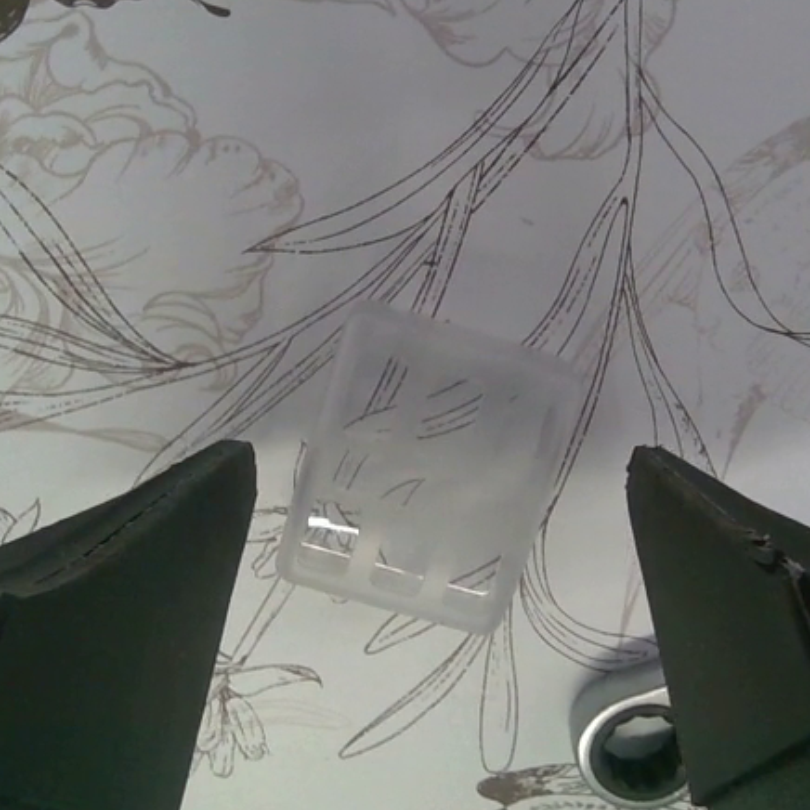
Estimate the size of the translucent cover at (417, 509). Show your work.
Actual size ≈ 6.8 cm
Edge pixels: (388, 608), (471, 331)
Size in the image = √((471 − 388)² + (608 − 331)²) = 289 px
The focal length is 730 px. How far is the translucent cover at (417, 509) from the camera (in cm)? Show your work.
Distance = focal length × actual size ÷ size in the image = 730 × 6.8 ÷ 289 = 17.2 cm
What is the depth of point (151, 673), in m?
0.095
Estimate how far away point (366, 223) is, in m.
0.154
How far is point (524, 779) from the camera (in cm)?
18.1
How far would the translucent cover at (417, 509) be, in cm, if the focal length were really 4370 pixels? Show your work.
Distance = focal length × actual size ÷ size in the image = 4370 × 6.8 ÷ 289 = 102.8 cm
